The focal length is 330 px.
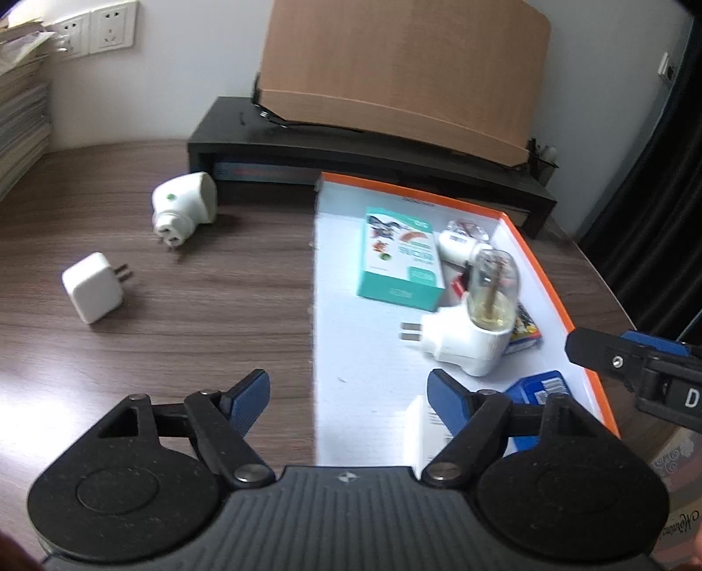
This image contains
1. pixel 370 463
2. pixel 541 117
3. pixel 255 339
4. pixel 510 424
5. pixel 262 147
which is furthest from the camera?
pixel 541 117

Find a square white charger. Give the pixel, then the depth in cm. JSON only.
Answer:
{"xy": [94, 292], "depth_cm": 18.8}

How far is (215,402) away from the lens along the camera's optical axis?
100 millimetres

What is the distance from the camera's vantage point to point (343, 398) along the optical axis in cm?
21.7

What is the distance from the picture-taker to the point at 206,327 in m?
0.230

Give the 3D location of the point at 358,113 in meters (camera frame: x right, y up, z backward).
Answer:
(0.011, 0.216, -0.336)

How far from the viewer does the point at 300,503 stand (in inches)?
2.02

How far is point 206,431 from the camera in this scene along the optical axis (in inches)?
2.98

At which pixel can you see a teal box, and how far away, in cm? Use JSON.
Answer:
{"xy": [401, 258], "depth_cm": 28.0}

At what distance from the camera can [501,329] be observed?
209 mm

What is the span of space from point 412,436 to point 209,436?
156 millimetres

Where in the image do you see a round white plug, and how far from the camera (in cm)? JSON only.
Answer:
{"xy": [184, 208], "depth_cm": 25.9}

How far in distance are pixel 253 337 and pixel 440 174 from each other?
0.901 ft

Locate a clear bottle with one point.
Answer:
[492, 298]

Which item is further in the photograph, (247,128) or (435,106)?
(435,106)

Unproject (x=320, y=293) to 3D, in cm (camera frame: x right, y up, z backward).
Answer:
(-2.4, 0.5, -27.7)

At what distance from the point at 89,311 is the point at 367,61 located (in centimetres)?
38.2

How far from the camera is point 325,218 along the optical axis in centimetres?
35.0

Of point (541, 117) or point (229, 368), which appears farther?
point (541, 117)

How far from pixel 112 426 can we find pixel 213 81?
509 mm

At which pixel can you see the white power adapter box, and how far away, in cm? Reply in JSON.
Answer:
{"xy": [423, 432], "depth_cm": 18.9}

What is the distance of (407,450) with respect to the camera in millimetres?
198
